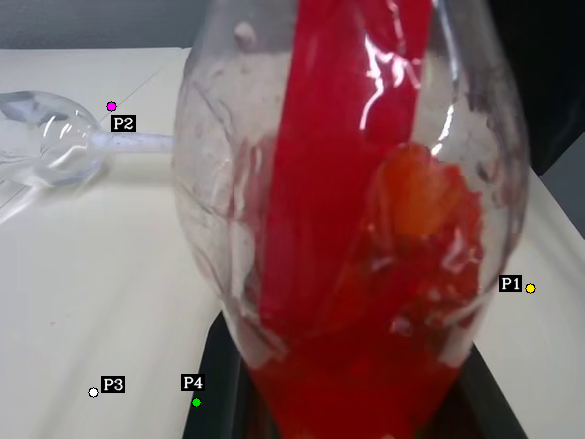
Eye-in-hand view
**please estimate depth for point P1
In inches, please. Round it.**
About 7 inches.

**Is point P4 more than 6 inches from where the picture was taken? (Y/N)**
N.

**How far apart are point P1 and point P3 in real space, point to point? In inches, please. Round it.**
About 9 inches.

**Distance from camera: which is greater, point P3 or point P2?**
Point P2.

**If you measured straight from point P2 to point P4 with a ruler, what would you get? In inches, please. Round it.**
About 15 inches.

